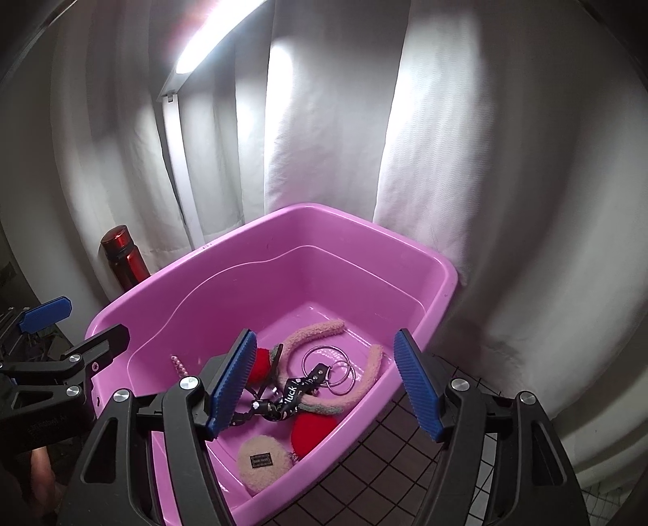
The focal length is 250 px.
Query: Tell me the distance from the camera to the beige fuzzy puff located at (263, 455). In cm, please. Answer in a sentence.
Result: The beige fuzzy puff located at (263, 455) lies at roughly 21.9cm from the camera.
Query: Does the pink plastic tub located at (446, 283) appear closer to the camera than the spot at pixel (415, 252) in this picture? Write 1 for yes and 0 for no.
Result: 1
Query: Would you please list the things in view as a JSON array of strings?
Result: ["pink plastic tub", "fuzzy pink headband", "black patterned bow", "round beige puff", "red round items", "metal rings", "red and black bottle", "lamp", "pale curtain", "black grippers with blue pads"]
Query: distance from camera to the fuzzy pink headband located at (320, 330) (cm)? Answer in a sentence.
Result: In this image, the depth of the fuzzy pink headband located at (320, 330) is roughly 38.6cm.
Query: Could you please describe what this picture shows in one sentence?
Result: Black grippers with blue pads are positioned around a pink plastic tub holding a few small accessories, with a lit lamp and pale curtains behind it.
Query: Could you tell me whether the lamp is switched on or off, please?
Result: Switched on
